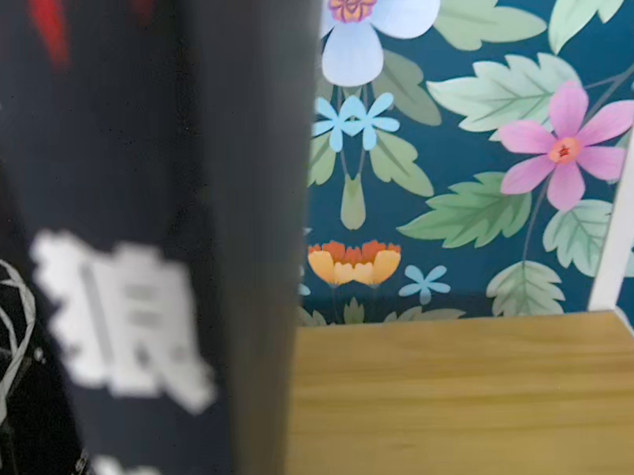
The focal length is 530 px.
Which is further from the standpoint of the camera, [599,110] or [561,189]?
[561,189]

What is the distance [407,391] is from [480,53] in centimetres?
17.3

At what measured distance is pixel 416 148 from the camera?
1.110ft

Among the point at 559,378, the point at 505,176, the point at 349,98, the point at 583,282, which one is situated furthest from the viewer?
the point at 583,282

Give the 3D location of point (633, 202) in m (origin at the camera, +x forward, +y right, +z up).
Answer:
(0.262, 0.132, 0.016)

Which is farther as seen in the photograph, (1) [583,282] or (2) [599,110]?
(1) [583,282]

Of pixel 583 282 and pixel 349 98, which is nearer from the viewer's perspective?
pixel 349 98

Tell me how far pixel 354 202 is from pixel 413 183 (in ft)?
0.123

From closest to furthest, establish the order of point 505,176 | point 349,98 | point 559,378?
point 559,378 < point 349,98 < point 505,176

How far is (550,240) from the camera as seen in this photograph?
37.5 centimetres

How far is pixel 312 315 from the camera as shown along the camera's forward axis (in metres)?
0.410

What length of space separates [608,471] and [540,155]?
17.0 centimetres

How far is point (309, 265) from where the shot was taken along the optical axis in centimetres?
38.6

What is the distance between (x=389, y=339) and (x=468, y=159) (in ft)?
0.405

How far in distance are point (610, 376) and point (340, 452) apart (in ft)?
0.396

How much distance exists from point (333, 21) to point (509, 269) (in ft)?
0.640

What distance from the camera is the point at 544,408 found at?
0.251 m

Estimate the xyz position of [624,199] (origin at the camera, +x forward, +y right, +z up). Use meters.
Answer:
(0.261, 0.128, 0.017)

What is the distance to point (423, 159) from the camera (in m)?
0.343

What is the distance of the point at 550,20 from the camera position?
0.981 ft

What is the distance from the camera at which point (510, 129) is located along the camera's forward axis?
33.3 centimetres

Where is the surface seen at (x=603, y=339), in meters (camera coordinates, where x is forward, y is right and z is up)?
(0.280, 0.126, -0.042)

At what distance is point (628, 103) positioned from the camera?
12.83 inches
